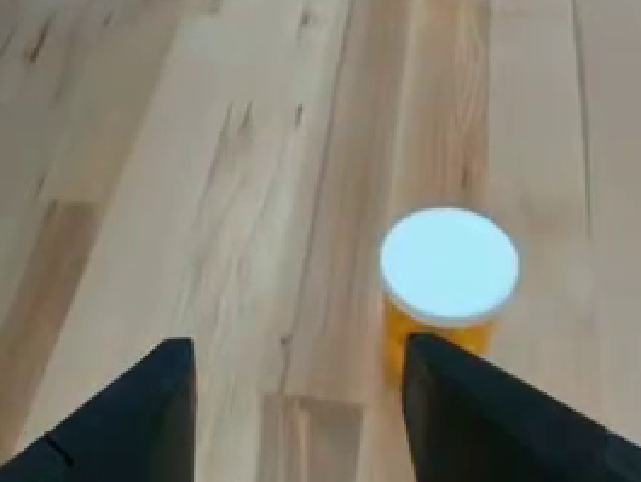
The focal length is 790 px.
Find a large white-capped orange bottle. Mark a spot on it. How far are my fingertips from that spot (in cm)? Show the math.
Where the fingertips would meet: at (298, 372), depth: about 11.0 cm
Large white-capped orange bottle: at (446, 284), depth: about 25.6 cm
Ahead = object depth - fingertip depth = 25.6 - 11.0 = 14.6 cm
Right of the fingertips: about 6.2 cm
Down from the fingertips: about -0.3 cm
Straight-line distance = sqrt(ahead^2 + right^2 + down^2) = sqrt(14.6^2 + 6.2^2 + (-0.3)^2) = 15.9 cm
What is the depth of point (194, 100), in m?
0.420
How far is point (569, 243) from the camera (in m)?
0.340
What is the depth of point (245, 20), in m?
0.458
